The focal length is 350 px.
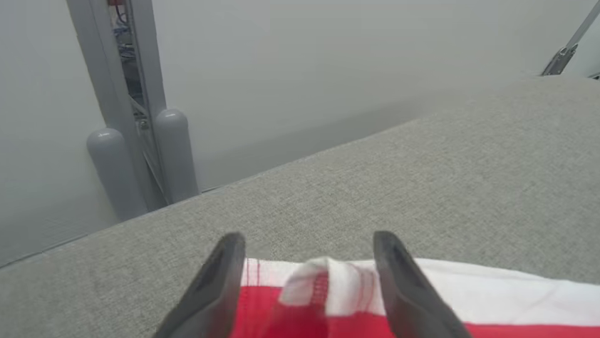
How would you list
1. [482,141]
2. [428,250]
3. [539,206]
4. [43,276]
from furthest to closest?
[482,141], [539,206], [428,250], [43,276]

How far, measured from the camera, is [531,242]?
0.687ft

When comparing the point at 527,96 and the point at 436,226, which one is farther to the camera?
the point at 527,96

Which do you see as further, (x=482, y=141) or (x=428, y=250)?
(x=482, y=141)

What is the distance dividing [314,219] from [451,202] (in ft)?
0.316

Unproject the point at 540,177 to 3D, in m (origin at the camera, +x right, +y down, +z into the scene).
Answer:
(0.192, 0.006, 0.267)

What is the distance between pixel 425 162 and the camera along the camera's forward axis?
259mm

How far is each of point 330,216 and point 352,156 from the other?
67 mm

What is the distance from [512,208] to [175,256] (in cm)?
21.8

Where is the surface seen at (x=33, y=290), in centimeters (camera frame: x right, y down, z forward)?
(-11.7, 5.3, 15.0)

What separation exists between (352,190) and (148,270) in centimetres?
12.7

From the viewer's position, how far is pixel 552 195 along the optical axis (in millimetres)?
252

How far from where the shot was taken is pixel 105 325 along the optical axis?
140mm

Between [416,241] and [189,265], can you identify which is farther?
[416,241]

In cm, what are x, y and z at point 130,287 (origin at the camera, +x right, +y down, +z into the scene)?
(-7.6, 5.3, 15.5)

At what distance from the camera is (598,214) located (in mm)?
244

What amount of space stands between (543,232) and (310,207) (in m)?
0.156

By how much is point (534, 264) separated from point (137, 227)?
0.227 metres

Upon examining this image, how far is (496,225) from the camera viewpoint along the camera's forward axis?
0.216 m

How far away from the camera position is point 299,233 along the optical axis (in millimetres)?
191

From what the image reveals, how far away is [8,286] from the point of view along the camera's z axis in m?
0.151

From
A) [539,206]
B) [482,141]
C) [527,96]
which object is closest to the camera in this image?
[539,206]

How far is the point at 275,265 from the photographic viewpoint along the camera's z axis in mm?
169
